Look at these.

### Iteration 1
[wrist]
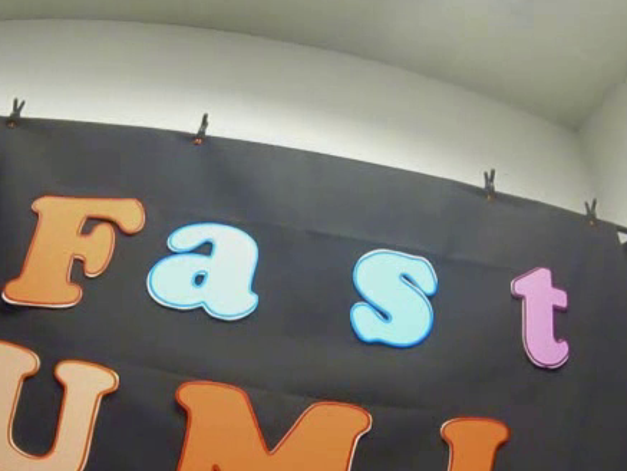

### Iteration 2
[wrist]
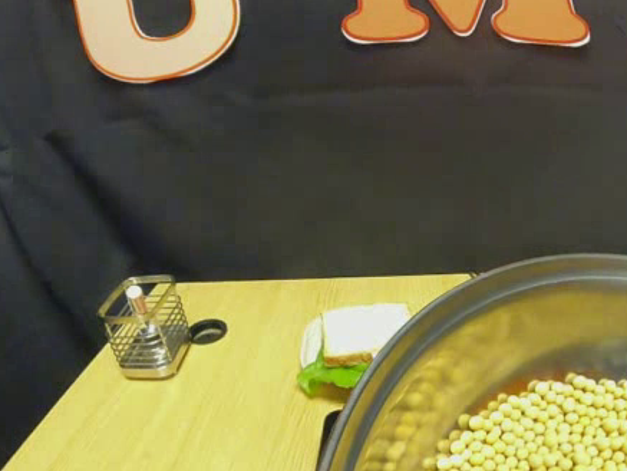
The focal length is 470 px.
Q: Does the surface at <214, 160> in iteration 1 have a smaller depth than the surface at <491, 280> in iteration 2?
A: no
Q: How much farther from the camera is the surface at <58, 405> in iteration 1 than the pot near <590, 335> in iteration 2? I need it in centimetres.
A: 40.9 centimetres
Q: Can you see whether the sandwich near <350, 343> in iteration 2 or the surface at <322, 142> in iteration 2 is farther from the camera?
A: the surface at <322, 142> in iteration 2
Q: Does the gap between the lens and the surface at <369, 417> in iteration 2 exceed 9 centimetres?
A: yes
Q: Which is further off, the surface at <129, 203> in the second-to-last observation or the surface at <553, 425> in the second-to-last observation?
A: the surface at <129, 203> in the second-to-last observation
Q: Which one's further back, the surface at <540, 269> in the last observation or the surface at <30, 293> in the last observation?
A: the surface at <30, 293> in the last observation
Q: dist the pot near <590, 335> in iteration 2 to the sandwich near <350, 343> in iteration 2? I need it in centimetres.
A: approximately 26.8 centimetres
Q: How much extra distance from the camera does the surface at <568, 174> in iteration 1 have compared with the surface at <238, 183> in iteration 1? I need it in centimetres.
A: approximately 147.2 centimetres
